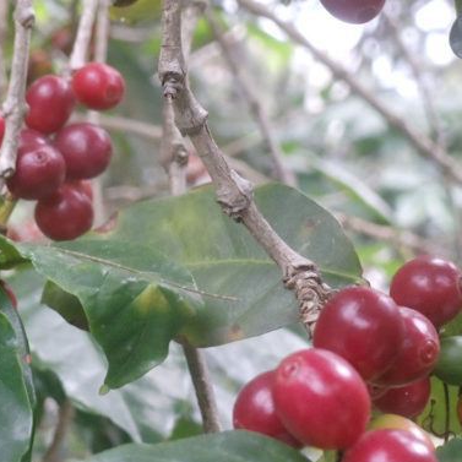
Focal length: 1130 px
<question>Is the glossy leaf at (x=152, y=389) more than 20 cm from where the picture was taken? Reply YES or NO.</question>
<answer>YES.</answer>
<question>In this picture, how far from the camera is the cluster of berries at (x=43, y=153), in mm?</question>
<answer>249 mm or so.</answer>
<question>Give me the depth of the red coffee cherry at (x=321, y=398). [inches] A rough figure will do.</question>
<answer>Close to 7 in.</answer>
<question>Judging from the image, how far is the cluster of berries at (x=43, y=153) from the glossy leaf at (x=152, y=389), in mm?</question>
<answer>I get 70 mm.</answer>
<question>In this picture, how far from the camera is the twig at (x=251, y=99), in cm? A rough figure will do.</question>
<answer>Roughly 39 cm.</answer>
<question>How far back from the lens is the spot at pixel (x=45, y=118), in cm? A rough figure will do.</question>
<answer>The depth is 26 cm.</answer>
